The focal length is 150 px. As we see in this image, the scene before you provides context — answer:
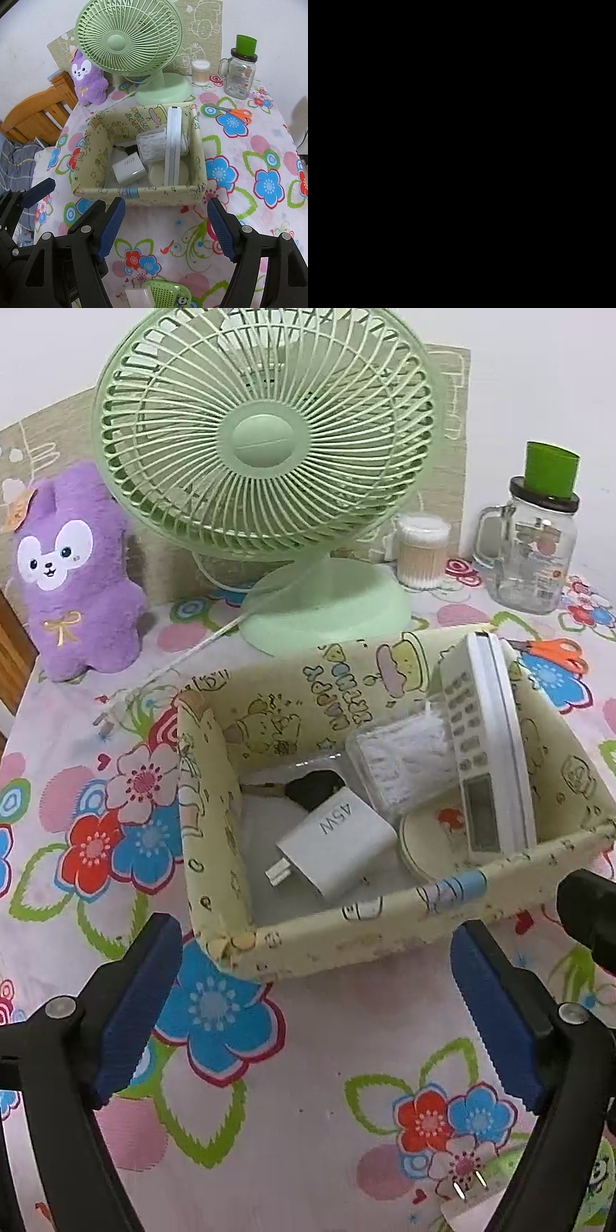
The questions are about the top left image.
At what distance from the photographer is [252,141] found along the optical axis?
0.903 ft

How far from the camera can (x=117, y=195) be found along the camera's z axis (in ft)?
0.582

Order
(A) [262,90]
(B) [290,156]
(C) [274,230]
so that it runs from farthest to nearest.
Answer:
(A) [262,90], (B) [290,156], (C) [274,230]

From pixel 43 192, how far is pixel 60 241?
9.8cm

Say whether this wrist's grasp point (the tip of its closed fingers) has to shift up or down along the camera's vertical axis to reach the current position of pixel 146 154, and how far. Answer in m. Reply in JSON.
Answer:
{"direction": "up", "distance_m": 0.044}

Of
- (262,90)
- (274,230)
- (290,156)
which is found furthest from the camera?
(262,90)

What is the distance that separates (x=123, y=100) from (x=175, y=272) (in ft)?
1.540

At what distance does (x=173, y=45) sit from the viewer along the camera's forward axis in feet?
0.690

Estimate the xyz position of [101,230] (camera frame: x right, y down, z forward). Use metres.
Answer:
(-0.032, 0.045, 0.075)

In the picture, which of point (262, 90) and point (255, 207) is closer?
point (255, 207)

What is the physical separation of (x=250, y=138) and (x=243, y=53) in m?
0.211

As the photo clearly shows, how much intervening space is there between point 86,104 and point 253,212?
1.900 ft

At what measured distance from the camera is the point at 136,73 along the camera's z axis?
0.953ft

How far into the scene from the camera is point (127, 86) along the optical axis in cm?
48.0

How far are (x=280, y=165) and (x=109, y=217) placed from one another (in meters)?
0.338

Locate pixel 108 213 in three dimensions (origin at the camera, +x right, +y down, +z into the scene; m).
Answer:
(-0.032, 0.041, 0.093)

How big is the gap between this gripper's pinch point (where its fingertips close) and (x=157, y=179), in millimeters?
133

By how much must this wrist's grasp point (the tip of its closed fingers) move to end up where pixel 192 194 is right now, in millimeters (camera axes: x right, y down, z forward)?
(35, 5, 44)

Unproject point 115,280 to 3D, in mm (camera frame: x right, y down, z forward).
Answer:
(-80, 235, 192)

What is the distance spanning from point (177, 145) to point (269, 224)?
227mm

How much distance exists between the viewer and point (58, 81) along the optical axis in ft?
1.409

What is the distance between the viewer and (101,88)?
0.421 m

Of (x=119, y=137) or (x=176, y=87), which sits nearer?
(x=119, y=137)

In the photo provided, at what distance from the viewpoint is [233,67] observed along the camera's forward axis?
283mm

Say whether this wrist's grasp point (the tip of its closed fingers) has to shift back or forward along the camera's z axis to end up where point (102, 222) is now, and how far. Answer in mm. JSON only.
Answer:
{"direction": "back", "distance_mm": 45}

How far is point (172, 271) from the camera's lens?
18.6 centimetres

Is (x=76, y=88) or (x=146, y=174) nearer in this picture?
(x=146, y=174)
